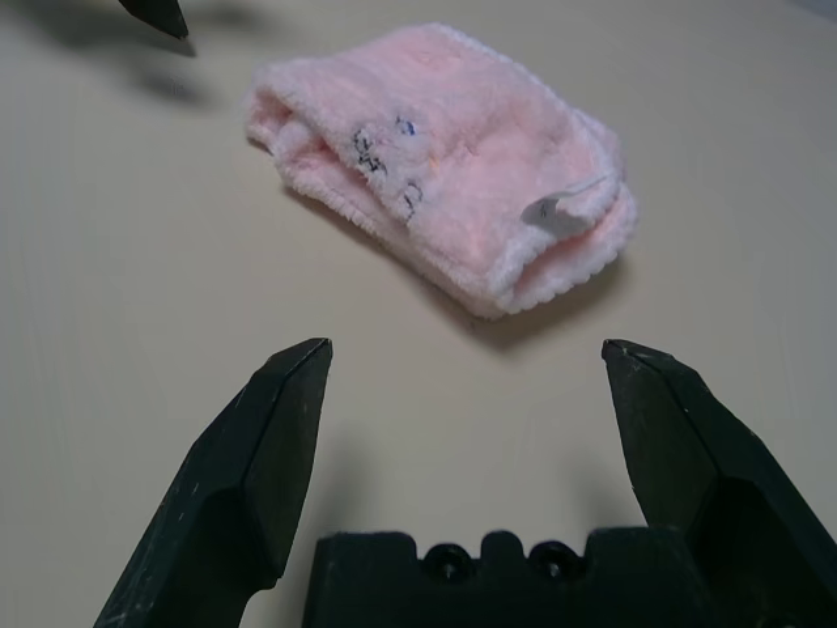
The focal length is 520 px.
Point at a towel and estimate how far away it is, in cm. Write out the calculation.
Position in the image: (428, 138)
Endpoints: (308, 59), (604, 264)
Span in pixels = √((604 − 308)² + (264 − 59)²) = 360 px
Physical span ≈ 16.3 cm
Distance from the camera = focal length × physical span / span in pixels = 520 × 16.3 / 360 = 23.5 cm
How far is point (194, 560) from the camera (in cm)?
7.0
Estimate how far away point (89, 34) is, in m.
0.27
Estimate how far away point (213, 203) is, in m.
0.20
